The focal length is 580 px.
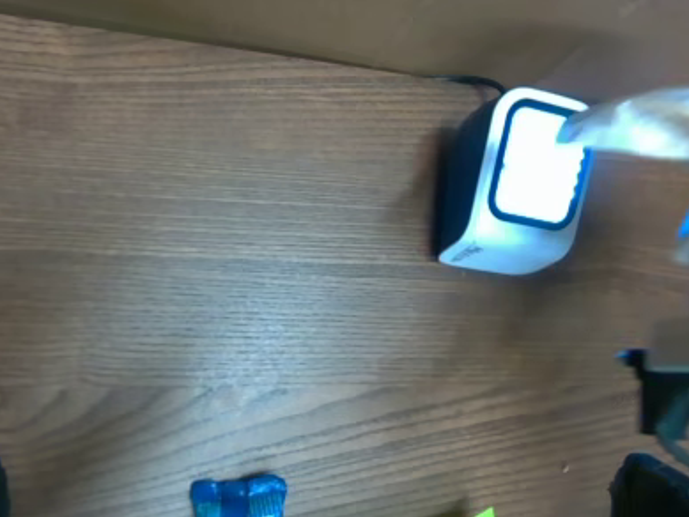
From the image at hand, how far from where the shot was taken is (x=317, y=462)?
1.325 ft

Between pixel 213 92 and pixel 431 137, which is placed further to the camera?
pixel 431 137

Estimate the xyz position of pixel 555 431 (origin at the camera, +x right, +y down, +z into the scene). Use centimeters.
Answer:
(17.1, 14.1, 47.5)

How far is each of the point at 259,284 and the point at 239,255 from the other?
0.082ft

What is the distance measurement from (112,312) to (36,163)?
0.373 feet

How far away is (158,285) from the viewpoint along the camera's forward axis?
0.390 m

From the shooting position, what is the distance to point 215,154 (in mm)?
422

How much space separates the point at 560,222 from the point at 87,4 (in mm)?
374

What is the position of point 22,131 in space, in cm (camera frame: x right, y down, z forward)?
(-22.0, -8.6, 37.8)

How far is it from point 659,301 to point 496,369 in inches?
7.28

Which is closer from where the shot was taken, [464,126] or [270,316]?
[270,316]

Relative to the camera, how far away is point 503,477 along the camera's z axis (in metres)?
0.451

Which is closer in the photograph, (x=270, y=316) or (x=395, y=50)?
(x=270, y=316)

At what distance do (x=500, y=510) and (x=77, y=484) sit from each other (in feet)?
1.018

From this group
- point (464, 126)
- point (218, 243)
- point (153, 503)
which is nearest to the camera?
point (153, 503)

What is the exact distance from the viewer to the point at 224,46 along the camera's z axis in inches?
17.39

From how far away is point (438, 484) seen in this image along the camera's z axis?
1.417 feet

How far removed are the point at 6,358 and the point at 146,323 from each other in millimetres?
89

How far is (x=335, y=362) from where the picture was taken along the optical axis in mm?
422

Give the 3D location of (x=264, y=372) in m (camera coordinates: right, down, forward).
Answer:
(-0.057, 0.081, 0.403)

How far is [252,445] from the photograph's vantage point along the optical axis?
1.281 feet

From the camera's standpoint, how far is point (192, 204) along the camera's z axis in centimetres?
40.9

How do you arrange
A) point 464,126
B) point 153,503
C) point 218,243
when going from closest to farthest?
point 153,503 → point 218,243 → point 464,126
